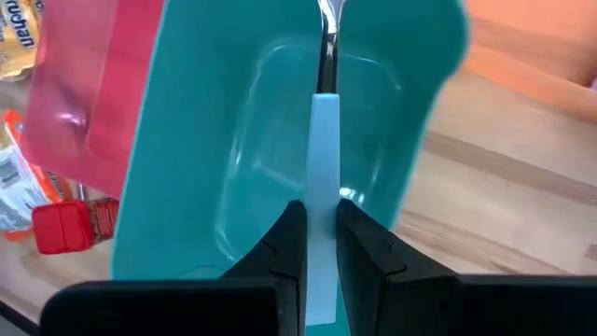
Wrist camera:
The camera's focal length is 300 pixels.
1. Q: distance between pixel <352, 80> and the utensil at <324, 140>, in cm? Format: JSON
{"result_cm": 20}
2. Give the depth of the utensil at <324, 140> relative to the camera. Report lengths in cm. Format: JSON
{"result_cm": 10}
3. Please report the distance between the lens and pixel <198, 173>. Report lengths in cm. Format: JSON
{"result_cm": 27}
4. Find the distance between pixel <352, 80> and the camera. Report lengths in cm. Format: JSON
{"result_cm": 28}
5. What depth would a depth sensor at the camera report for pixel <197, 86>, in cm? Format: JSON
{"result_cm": 23}
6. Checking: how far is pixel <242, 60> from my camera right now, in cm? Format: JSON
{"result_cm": 27}
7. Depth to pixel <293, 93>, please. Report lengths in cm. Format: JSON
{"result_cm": 29}
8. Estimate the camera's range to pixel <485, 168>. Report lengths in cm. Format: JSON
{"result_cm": 26}
